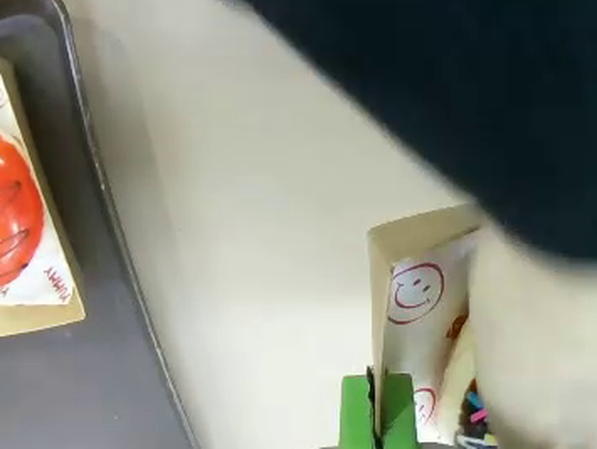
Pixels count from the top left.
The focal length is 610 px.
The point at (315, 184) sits 31 centimeters from the camera.
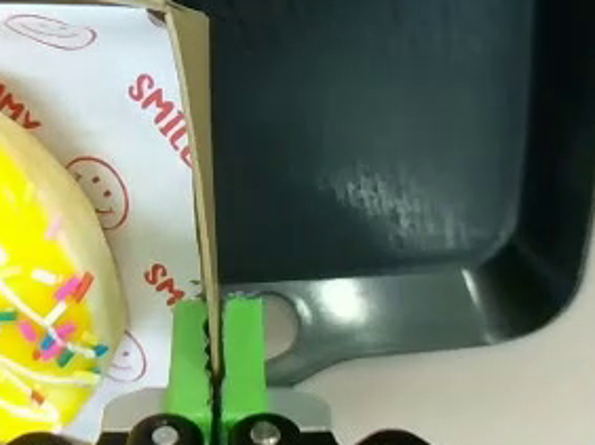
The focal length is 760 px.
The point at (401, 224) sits 28 centimeters from the camera.
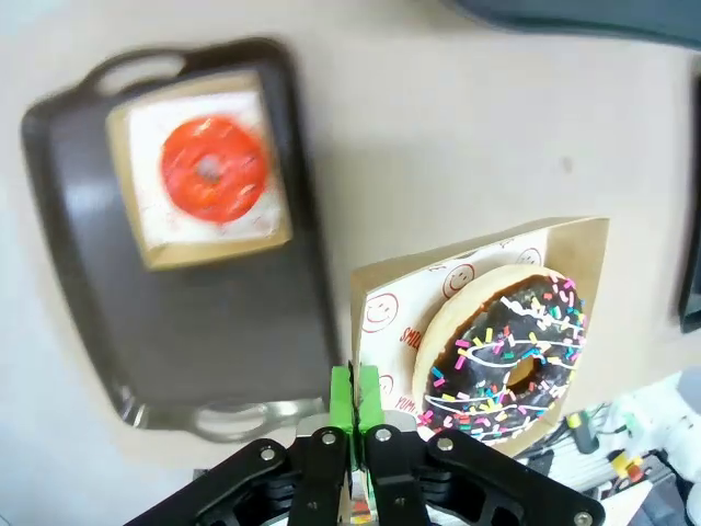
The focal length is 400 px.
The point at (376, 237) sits 37 centimeters from the camera.
